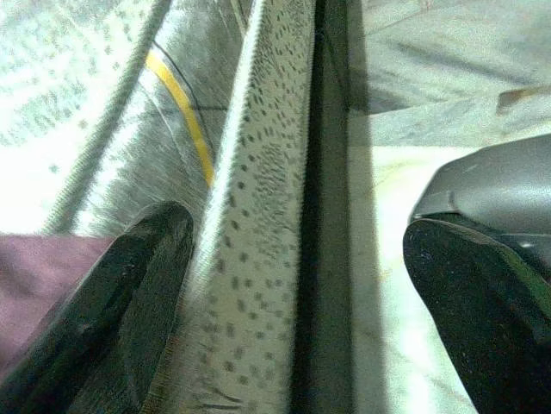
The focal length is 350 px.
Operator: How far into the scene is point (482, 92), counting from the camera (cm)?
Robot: 68cm
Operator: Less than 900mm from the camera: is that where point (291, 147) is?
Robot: yes
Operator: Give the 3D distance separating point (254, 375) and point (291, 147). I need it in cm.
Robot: 22cm
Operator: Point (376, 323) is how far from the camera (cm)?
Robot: 53cm
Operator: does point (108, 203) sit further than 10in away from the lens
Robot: no
